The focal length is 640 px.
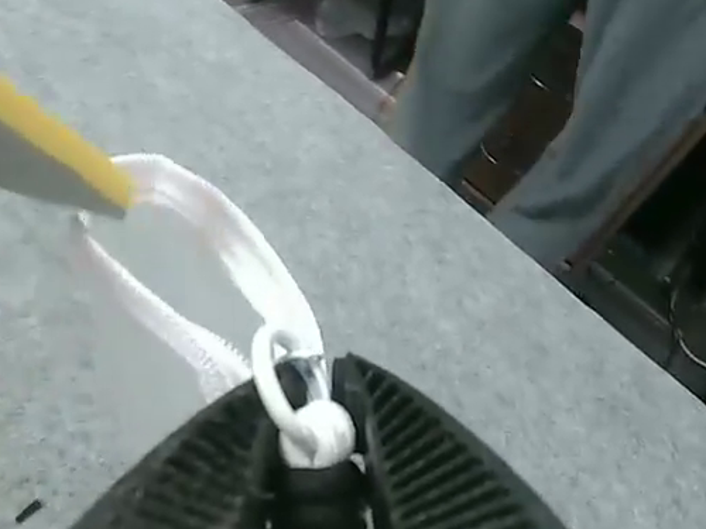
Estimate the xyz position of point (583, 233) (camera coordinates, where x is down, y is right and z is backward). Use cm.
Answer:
(-4.6, 34.4, -94.8)

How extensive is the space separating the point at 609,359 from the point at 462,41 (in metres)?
0.548

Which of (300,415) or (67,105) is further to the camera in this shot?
(67,105)

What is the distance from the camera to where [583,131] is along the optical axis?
2.790 ft

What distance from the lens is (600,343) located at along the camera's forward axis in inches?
19.36

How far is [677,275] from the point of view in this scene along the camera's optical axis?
153.6 centimetres

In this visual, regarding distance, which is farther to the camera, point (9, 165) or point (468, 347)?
point (468, 347)

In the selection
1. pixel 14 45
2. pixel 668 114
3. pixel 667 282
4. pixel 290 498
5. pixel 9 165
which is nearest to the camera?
pixel 290 498

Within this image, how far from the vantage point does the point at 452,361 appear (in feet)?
1.450

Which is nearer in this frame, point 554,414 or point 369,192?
point 554,414

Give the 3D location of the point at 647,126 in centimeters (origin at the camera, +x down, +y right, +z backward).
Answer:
(-17.4, 37.1, -80.3)

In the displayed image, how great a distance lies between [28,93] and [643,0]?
0.619m

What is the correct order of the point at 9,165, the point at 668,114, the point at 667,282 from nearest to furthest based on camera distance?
the point at 9,165 → the point at 668,114 → the point at 667,282

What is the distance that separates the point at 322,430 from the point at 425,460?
23mm

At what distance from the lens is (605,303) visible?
1410 millimetres

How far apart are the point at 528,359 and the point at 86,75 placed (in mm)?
401

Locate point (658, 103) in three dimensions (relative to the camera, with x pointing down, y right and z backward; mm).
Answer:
(-197, 373, -779)

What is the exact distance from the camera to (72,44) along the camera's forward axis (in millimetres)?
526

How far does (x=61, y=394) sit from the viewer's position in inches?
14.03

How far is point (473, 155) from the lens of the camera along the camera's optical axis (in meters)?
1.033

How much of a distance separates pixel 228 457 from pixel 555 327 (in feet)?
1.398

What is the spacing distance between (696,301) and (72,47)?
56.86 inches

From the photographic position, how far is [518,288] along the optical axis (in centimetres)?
50.2
